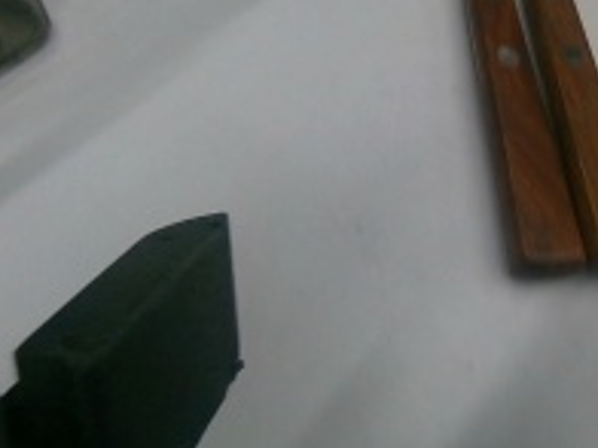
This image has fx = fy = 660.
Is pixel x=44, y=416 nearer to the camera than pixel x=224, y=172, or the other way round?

Pixel x=44, y=416 is nearer.

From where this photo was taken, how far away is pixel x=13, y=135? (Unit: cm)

17.2 cm or so.

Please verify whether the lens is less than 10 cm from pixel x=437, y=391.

no

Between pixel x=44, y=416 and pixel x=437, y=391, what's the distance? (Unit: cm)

~8.3 cm

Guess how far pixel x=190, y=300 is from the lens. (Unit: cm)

That's 8.6 cm.

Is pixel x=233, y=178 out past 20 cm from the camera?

no

